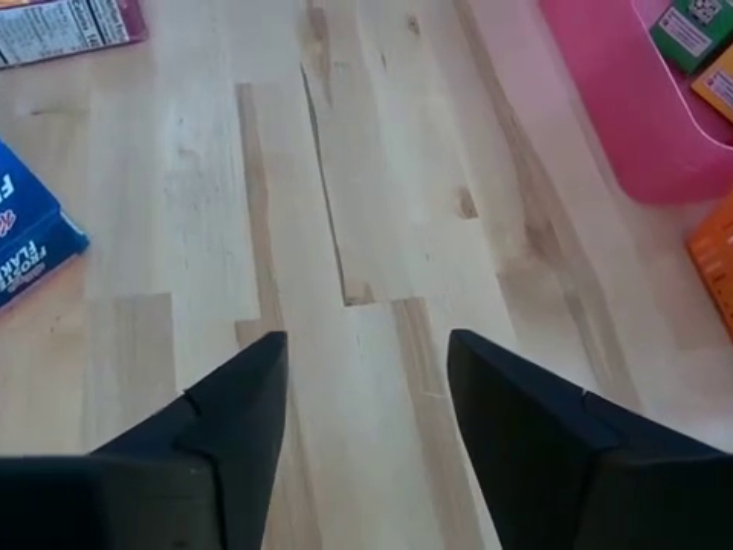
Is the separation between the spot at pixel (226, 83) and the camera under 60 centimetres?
Yes.
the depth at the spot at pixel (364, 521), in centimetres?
22.4
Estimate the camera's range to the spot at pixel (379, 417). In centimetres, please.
24.2
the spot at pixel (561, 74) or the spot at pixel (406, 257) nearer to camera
spot at pixel (406, 257)
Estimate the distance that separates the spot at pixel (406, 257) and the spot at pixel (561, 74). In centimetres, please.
18.7
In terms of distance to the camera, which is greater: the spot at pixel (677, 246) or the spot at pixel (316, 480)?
spot at pixel (677, 246)
